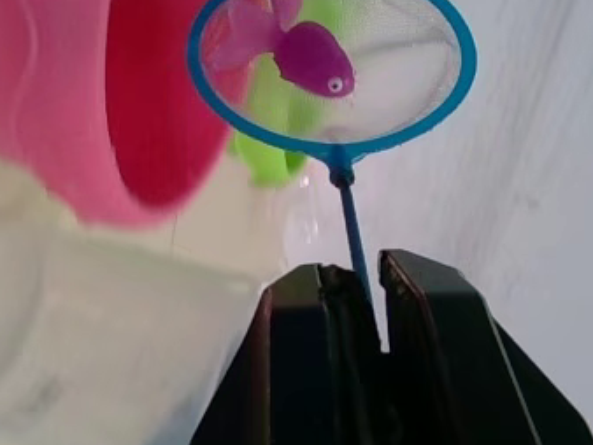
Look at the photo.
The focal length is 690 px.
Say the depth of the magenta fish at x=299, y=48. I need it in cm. 17.5cm.
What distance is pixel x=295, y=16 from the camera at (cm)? 17.6cm.
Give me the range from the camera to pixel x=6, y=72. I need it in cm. 14.7cm.
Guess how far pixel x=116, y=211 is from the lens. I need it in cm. 16.7cm.
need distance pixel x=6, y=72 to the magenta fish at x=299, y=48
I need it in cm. 6.9cm.
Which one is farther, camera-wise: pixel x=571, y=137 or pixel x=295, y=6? Pixel x=571, y=137.
